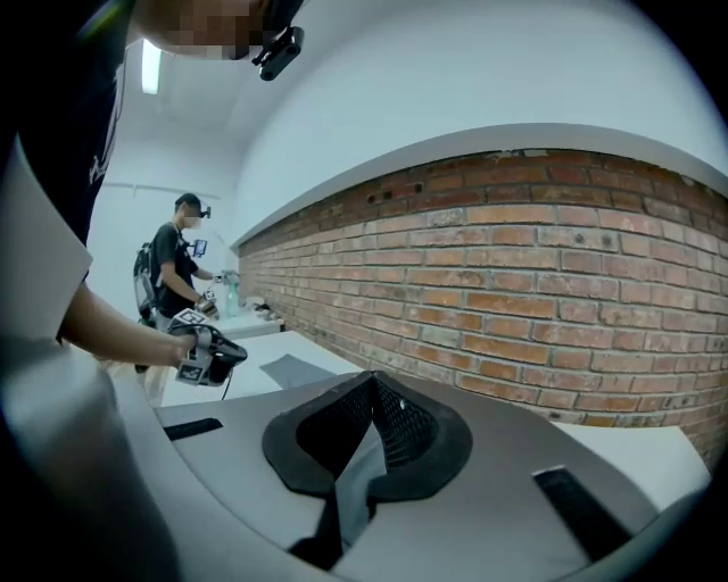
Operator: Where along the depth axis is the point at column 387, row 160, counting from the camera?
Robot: 44.3 centimeters
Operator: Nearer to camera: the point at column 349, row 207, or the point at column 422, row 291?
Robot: The point at column 422, row 291
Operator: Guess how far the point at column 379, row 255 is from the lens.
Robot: 60.7 centimeters
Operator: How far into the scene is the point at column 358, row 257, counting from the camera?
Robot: 66.5 centimeters
